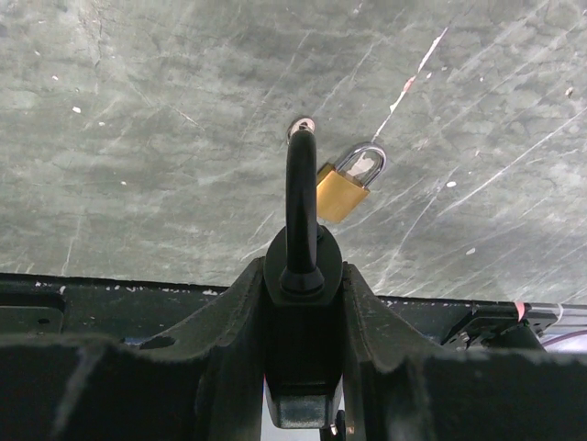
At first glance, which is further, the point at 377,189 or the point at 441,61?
the point at 377,189

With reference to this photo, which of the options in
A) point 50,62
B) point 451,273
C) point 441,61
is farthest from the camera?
point 451,273

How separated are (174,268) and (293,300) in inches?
7.18

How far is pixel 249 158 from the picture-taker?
223 mm

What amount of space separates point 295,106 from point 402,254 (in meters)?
0.177

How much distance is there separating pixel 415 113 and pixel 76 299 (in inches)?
9.61

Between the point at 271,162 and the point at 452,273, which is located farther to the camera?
the point at 452,273

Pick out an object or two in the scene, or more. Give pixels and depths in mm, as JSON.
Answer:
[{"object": "black padlock", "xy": [303, 277], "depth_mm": 109}]

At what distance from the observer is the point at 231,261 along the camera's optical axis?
11.12 inches

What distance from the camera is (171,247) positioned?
0.846 feet

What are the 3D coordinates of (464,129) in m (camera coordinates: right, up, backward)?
(0.110, 0.059, -0.246)

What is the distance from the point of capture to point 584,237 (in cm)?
40.1

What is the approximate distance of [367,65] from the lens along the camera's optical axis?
199mm

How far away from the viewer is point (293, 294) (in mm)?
110

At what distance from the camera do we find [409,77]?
0.209 m

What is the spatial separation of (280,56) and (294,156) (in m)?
0.103

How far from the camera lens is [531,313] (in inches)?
20.21

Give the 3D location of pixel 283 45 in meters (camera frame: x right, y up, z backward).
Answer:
(-0.004, 0.080, -0.182)
